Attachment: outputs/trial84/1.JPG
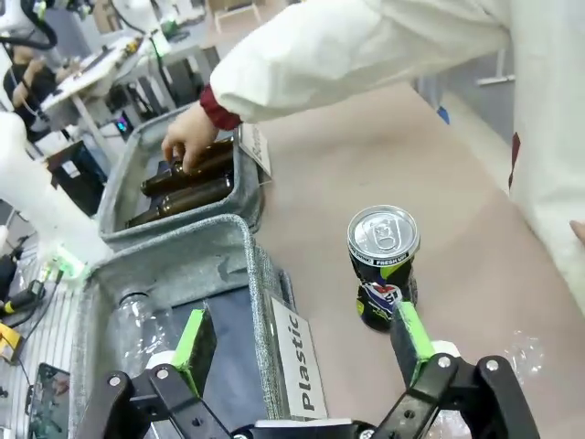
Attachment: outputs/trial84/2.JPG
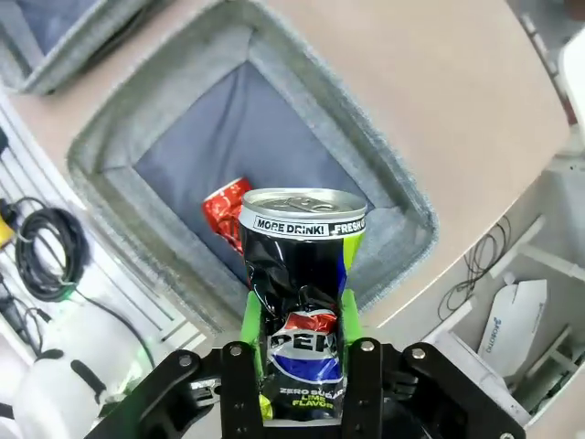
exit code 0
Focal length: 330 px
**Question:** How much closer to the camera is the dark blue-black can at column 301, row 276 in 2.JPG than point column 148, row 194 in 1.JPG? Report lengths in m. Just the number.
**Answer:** 0.399

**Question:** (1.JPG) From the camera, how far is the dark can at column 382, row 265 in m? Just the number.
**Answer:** 0.233

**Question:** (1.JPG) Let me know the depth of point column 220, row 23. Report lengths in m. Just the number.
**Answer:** 1.665

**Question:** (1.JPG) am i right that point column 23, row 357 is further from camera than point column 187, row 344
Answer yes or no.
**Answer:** Yes

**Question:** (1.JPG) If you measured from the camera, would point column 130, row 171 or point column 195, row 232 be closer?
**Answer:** point column 195, row 232

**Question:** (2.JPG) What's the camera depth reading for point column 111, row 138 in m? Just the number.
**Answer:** 0.281

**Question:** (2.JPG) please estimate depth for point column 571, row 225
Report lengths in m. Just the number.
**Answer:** 1.170

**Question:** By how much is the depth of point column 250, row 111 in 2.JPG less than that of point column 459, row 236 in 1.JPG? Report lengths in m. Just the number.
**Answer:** 0.051

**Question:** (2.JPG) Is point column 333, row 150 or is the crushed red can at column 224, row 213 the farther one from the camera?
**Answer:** point column 333, row 150

